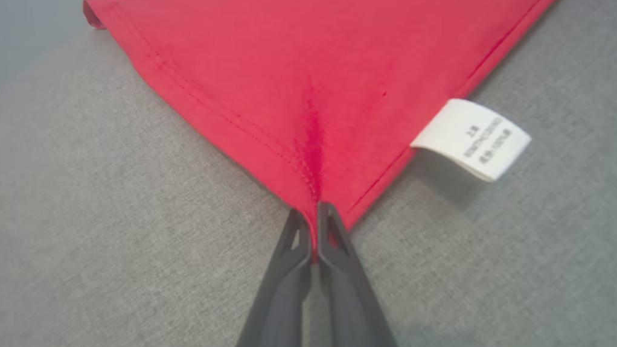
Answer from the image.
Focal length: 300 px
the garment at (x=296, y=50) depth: 16cm
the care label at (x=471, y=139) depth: 10cm
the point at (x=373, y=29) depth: 15cm
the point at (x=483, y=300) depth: 10cm
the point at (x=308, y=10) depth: 17cm
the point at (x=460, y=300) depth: 10cm
